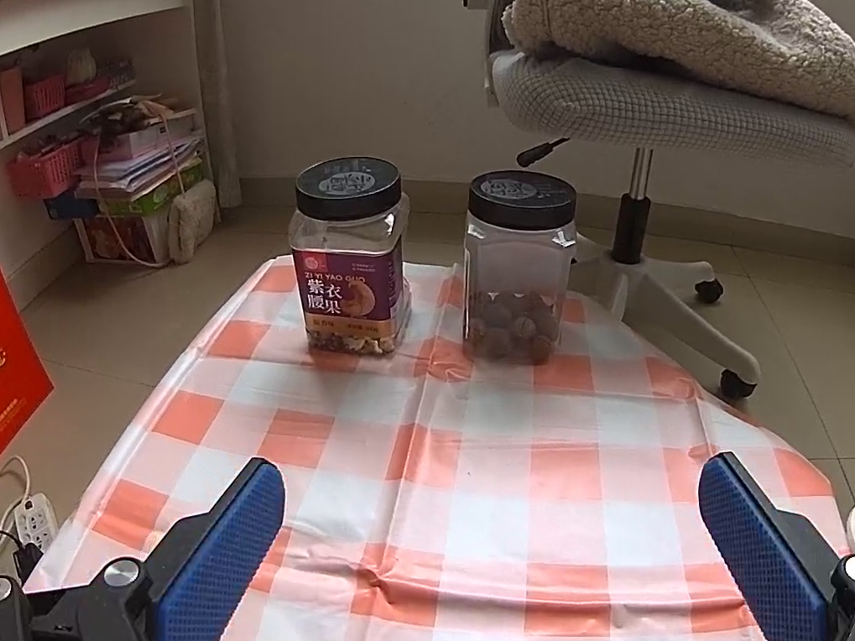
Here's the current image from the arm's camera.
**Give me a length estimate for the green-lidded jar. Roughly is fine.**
I can't answer that: there isn't a green-lidded jar in the photo.

